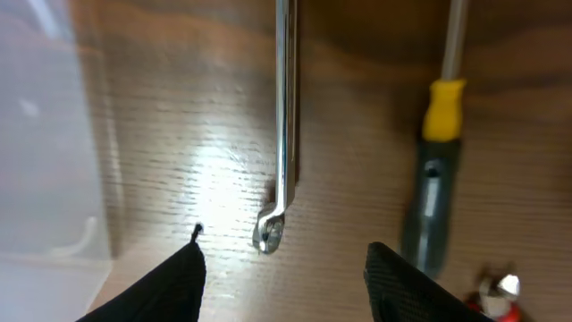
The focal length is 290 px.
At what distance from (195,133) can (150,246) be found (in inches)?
2.97

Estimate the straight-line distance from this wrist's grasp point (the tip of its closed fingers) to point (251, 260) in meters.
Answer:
0.075

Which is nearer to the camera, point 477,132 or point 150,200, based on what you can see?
point 477,132

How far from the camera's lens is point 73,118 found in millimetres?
131

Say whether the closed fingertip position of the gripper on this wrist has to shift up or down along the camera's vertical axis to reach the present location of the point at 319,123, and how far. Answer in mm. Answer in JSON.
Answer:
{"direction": "up", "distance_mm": 51}

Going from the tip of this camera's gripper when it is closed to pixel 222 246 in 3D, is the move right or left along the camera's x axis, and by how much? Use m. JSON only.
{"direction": "left", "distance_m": 0.034}

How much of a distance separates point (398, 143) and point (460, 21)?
53mm

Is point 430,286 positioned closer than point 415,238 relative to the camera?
Yes

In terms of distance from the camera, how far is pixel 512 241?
153 millimetres

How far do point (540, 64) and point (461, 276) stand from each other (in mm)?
116

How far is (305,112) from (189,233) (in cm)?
9.1

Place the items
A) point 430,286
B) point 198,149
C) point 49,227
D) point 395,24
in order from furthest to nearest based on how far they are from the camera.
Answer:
point 49,227
point 198,149
point 395,24
point 430,286

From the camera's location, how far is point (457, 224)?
15.0 cm

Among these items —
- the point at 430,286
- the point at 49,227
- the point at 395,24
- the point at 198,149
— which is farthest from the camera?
the point at 49,227

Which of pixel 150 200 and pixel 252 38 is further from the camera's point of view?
pixel 150 200

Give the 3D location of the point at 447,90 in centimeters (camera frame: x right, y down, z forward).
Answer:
(6.3, -2.6, 11.1)

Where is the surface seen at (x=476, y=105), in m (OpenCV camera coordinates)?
(0.083, -0.023, 0.123)

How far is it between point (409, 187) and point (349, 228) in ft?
0.121

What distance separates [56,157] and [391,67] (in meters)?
0.160

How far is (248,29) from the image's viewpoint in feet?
0.372

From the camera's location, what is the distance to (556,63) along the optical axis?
11.5cm

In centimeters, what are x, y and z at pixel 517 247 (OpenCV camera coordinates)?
(12.6, 4.7, 15.5)

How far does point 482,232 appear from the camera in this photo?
0.151 meters

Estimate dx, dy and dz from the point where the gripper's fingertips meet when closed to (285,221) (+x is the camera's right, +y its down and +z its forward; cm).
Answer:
(0.1, -0.3, 5.7)

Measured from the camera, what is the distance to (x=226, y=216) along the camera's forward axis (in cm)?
15.2

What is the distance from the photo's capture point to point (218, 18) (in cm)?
11.2

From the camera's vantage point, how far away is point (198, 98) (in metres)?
0.126
